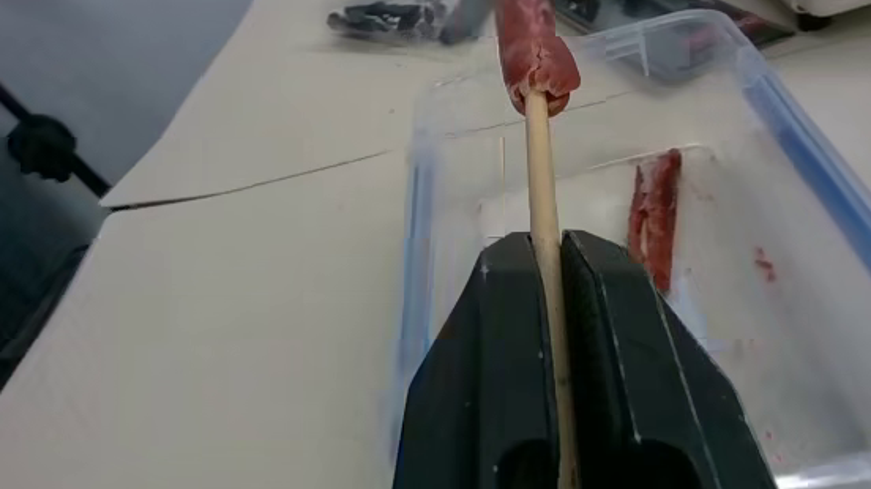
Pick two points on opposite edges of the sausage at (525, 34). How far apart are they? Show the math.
Real size: about 1.4 cm
Opposite edges: (499, 44), (554, 25)
Size in the image = sqrt((554 - 499)^2 + (44 - 25)^2) = 58 px
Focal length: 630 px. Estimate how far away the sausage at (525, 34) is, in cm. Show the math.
Depth = focal length * real size / size in the image = 630 * 1.4 / 58 = 15.2 cm
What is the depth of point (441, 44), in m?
0.47
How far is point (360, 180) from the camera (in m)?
0.36
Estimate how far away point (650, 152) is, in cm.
29.8
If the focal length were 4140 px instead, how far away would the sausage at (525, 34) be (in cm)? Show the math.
Depth = focal length * real size / size in the image = 4140 * 1.4 / 58 = 99.9 cm
